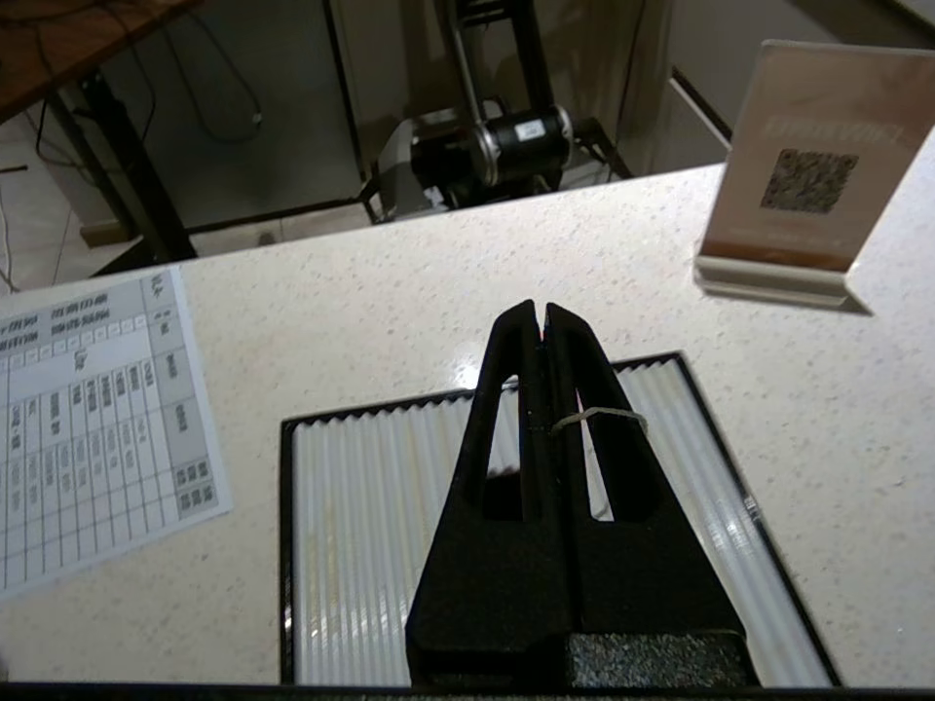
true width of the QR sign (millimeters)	43
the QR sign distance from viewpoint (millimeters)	374
